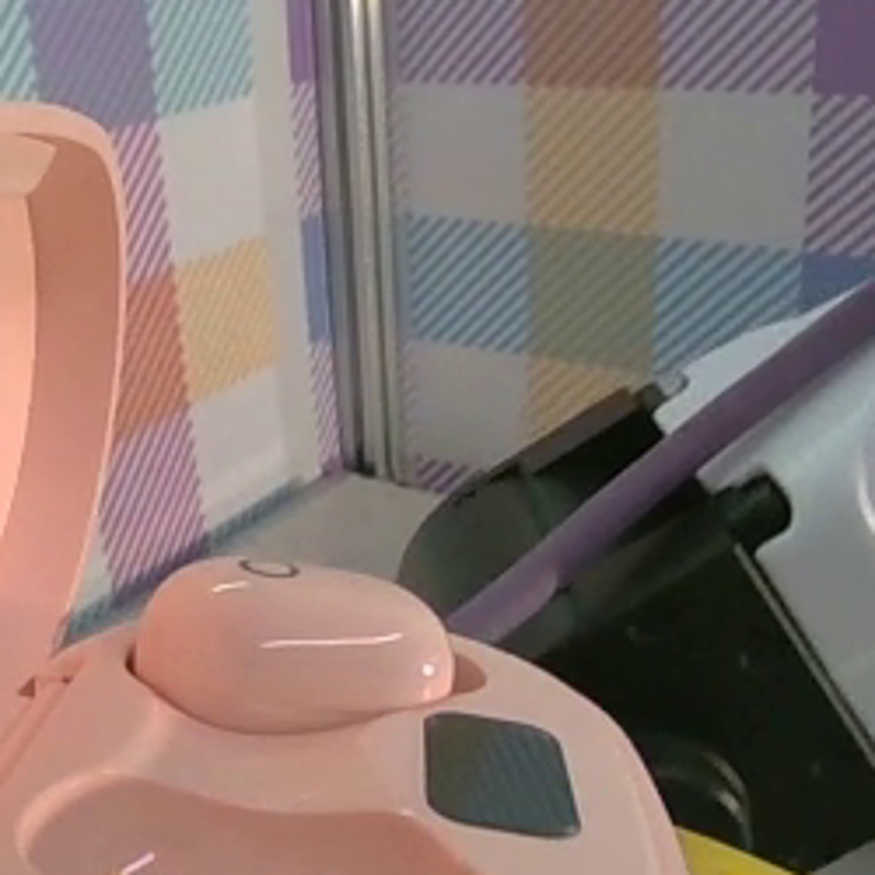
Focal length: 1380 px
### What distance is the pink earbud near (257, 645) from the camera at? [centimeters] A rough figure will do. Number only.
8

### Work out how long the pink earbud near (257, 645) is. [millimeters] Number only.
20

